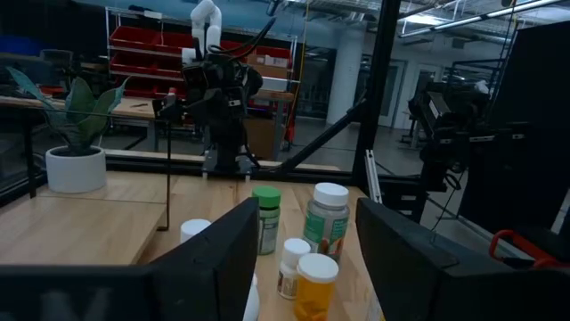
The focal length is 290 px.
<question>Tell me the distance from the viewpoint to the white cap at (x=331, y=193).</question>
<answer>16.0 inches</answer>
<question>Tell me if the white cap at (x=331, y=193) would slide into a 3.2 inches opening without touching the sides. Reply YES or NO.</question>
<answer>YES</answer>
